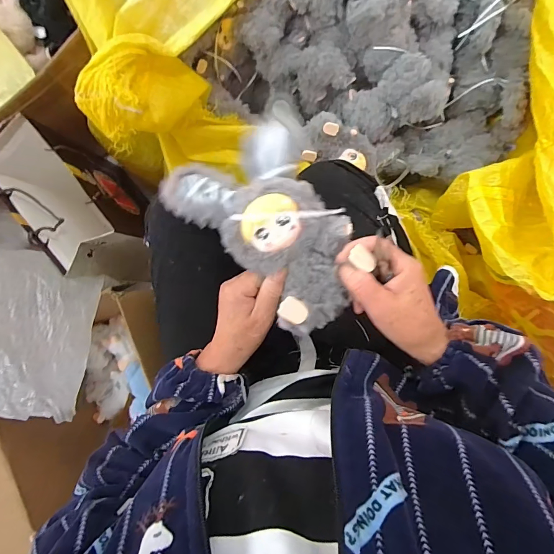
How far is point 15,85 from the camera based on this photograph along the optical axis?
63.2cm

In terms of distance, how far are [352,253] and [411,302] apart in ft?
0.211

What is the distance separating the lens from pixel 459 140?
695 millimetres

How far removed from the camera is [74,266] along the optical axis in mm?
591

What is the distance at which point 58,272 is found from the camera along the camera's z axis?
1.847 feet

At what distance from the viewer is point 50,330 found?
455 mm

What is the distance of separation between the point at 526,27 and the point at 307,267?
2.083 ft

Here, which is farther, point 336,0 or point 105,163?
point 105,163

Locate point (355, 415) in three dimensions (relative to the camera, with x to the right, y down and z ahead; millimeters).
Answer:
(55, 96, 247)

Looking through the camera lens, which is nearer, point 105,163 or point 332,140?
point 332,140

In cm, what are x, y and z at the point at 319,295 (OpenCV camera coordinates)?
(4.0, 1.7, 33.4)

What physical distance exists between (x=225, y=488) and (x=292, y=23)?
752 millimetres

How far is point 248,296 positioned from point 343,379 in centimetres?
12.0

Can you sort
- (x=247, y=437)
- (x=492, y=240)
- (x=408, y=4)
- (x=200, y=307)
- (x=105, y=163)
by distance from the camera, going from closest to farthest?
(x=247, y=437)
(x=200, y=307)
(x=492, y=240)
(x=408, y=4)
(x=105, y=163)

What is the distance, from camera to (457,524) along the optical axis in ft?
0.648

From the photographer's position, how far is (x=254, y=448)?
26.1 cm

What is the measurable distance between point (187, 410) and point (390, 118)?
57.9 cm

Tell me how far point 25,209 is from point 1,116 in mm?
162

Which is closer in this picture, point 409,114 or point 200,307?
point 200,307

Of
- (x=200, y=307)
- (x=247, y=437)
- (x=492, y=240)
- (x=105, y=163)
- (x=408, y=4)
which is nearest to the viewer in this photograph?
(x=247, y=437)

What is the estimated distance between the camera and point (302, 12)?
24.47 inches

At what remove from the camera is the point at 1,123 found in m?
0.623

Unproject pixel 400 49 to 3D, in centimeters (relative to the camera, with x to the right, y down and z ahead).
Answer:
(20.9, -38.4, 60.0)
